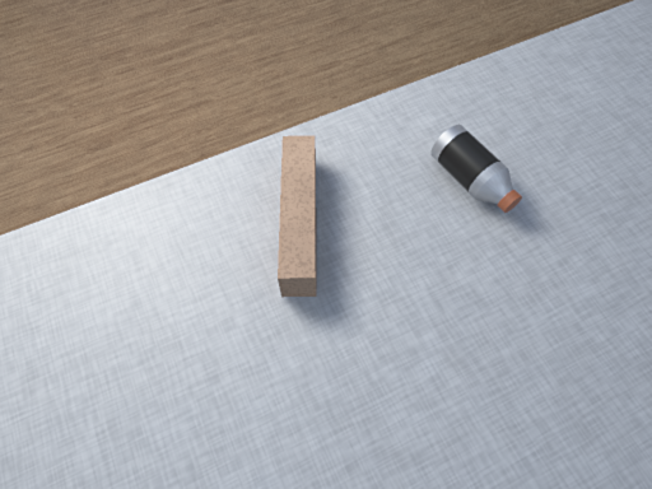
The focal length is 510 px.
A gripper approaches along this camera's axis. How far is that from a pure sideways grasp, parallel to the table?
Approx. 62 degrees
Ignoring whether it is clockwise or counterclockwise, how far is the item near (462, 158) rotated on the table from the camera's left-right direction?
Approx. 55 degrees
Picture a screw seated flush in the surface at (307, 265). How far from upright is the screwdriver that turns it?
Approx. 0 degrees
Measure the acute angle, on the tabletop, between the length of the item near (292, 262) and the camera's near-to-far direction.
Approx. 0 degrees
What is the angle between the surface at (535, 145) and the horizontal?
Approx. 0 degrees
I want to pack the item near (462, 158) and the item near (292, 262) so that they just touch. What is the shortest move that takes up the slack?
Approx. 6.3 in
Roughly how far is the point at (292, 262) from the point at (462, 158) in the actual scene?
Approx. 10.7 in
